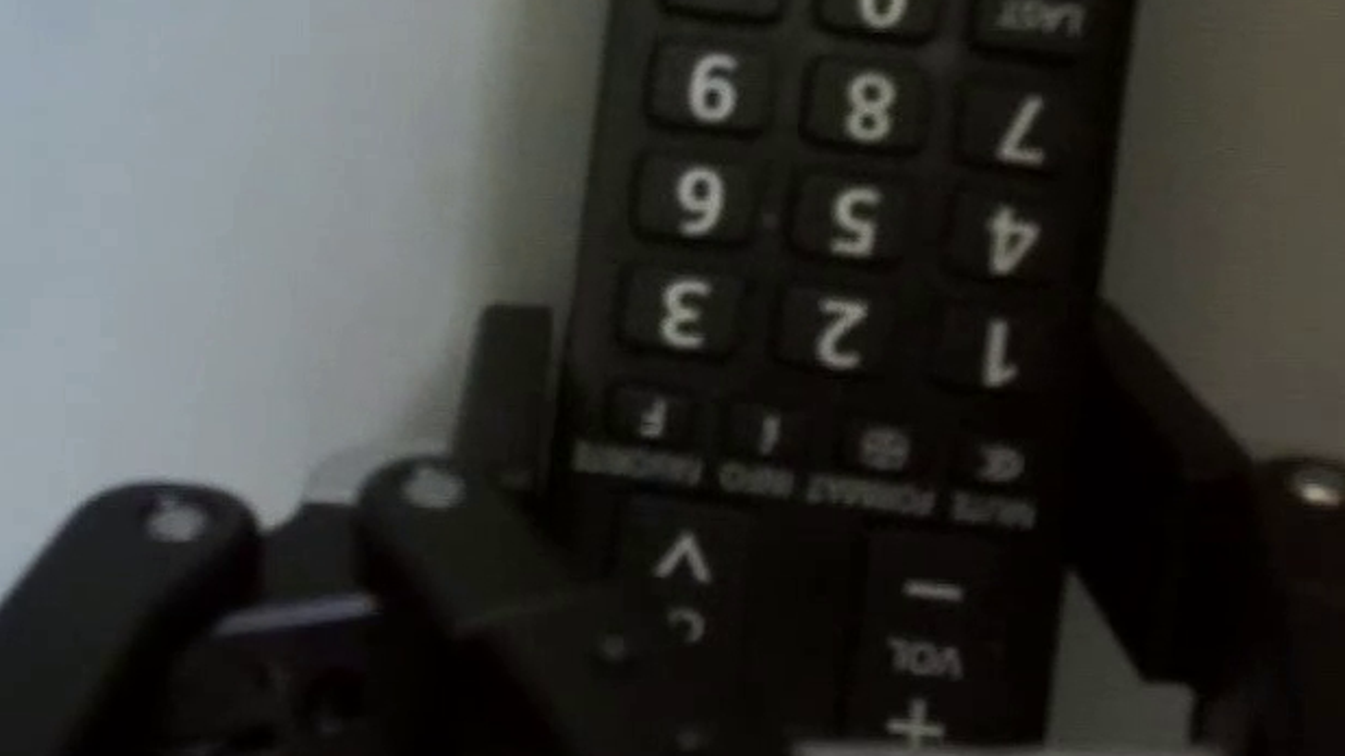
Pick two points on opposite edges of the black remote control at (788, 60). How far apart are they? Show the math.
Actual size ≈ 4.5 cm
Endpoints: (609, 38), (1118, 101)
Size in the image = √((1118 - 609)² + (101 - 38)²) = 513 px
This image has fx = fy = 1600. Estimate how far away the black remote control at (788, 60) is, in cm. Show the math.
Depth = focal length × actual size / size in the image = 1600 × 4.5 / 513 = 14.0 cm
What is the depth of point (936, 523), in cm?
13.7
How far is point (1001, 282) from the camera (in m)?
0.14
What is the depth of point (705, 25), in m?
0.14
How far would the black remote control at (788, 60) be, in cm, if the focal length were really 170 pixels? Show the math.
Depth = focal length × actual size / size in the image = 170 × 4.5 / 513 = 1.5 cm
